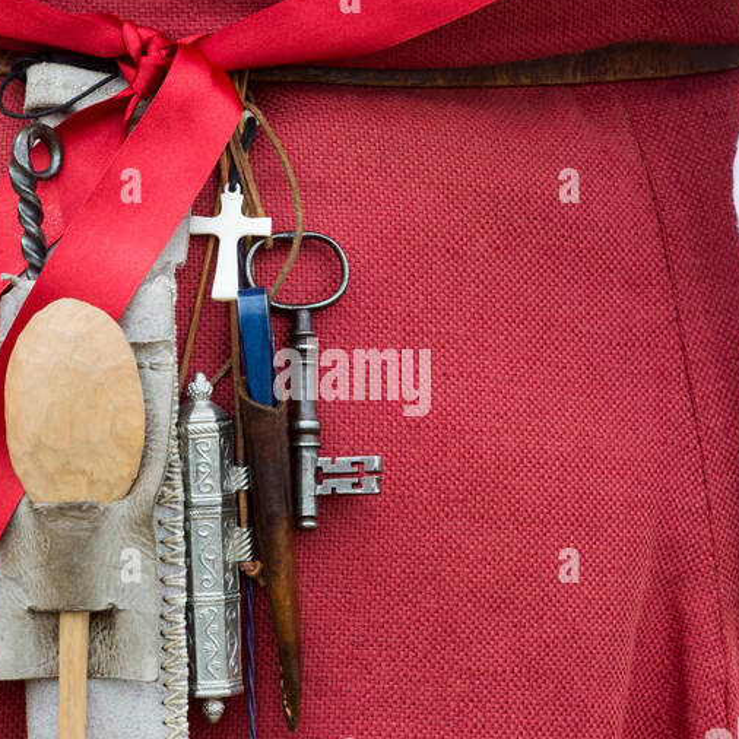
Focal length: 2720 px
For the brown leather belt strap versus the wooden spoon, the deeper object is the brown leather belt strap.
